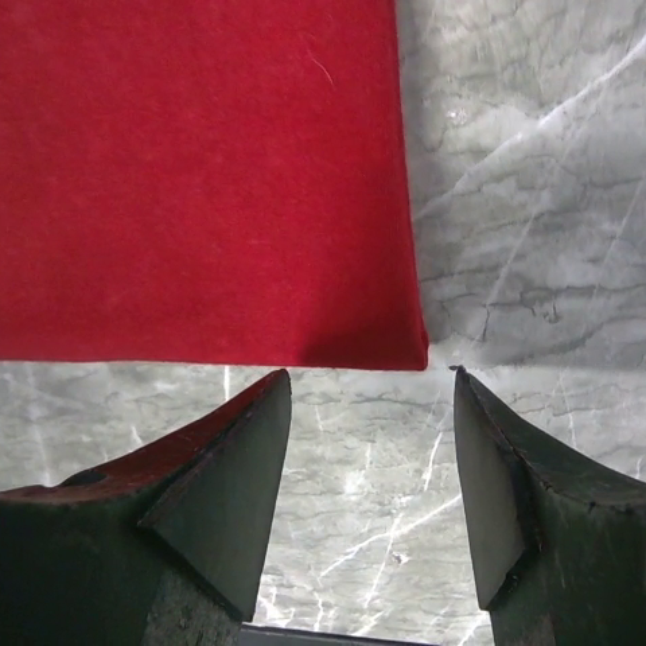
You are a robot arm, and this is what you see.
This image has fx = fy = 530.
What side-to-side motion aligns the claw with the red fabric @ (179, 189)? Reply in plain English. 48 mm left to line up with the red fabric.
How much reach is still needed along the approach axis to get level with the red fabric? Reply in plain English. 30 mm ahead.
